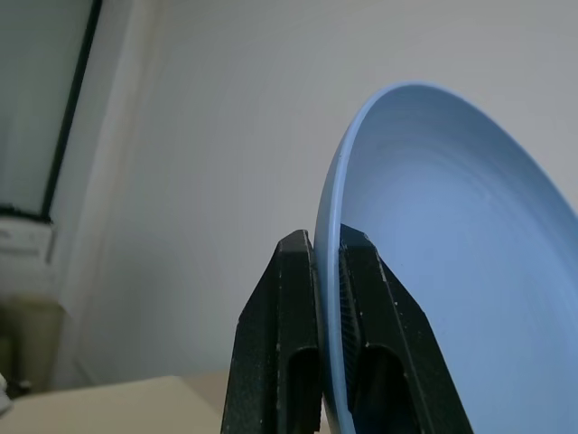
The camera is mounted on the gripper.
What depth does the camera see point [415, 268] at, in cm? Tell me briefly.
Answer: Approximately 13.3 cm.
How far off is the blue plate at [451, 272] from point [512, 257], in cm? Tell me briefly.
Answer: Roughly 5.2 cm.
Measure how far point [452, 210] and point [429, 330] are from each other. Give it in cm. Tell me briefly.
Answer: Roughly 11.1 cm.
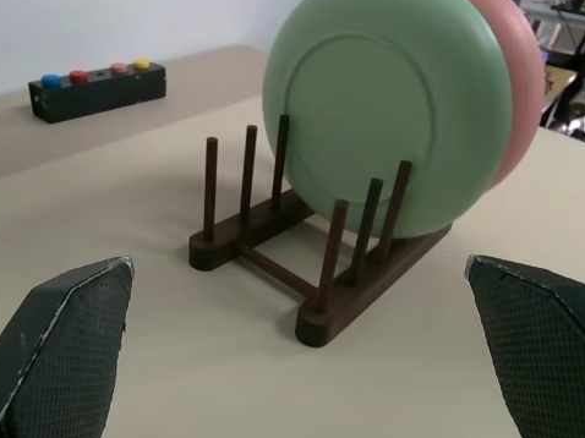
What depth does the camera see the small black box at [98, 88] at, in cm? Tell me briefly.
Answer: Approximately 57.3 cm.
How far off is the small black box at [98, 88] from point [578, 378], in cm? Tell me briefly.
Answer: Roughly 60.1 cm.
Measure how far point [362, 107] and point [388, 181] are from each other. Give it in cm. Tell me briefly.
Answer: Roughly 5.5 cm.
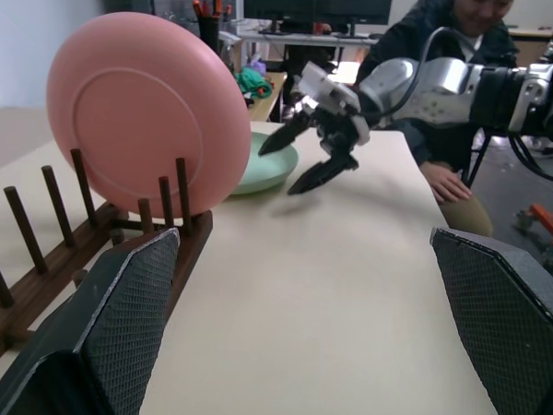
What depth does the camera see point [170, 156] at, in cm? Tell me briefly.
Answer: Approximately 31.9 cm.
How far off is point [170, 156] from point [375, 278], in cm? Tell me briefly.
Answer: Roughly 21.2 cm.
Measure how far point [109, 288] and point [216, 377] are from each other. Give it in cm. Tell me briefly.
Answer: Roughly 19.7 cm.
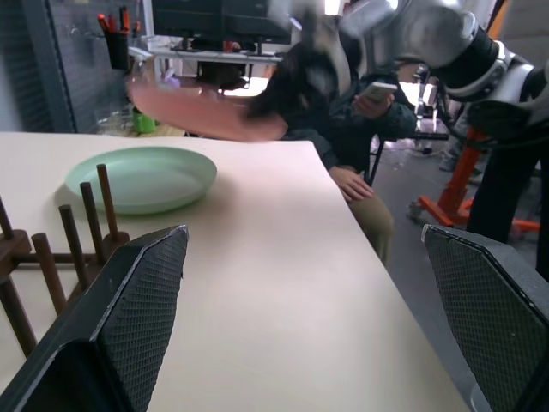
What depth does the camera see the rack pegs at [75, 242] at, in cm? Tell me briefly.
Answer: Approximately 26.2 cm.
How far off is the rack pegs at [75, 242] from point [129, 269], in cm? Tell me briefly.
Answer: Roughly 23.1 cm.
Measure how far point [130, 363] and the green plate at [141, 178] are from each other. Give it in cm. Tell me briefly.
Answer: Roughly 48.1 cm.
